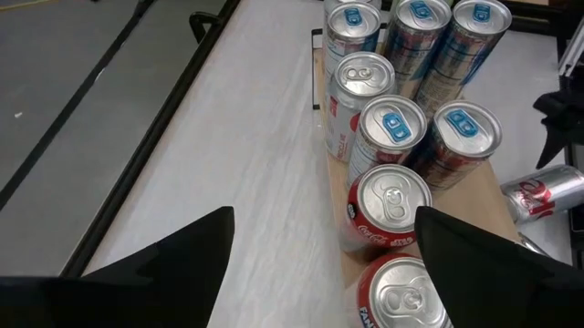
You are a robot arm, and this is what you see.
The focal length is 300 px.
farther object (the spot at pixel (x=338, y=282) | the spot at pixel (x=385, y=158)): The spot at pixel (x=338, y=282).
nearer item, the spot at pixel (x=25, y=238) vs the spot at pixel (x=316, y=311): The spot at pixel (x=316, y=311).
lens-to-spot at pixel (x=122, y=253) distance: 480 mm.
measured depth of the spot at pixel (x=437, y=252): 90 mm.
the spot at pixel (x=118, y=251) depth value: 482 mm.
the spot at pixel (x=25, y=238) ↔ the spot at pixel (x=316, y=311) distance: 1631 mm.
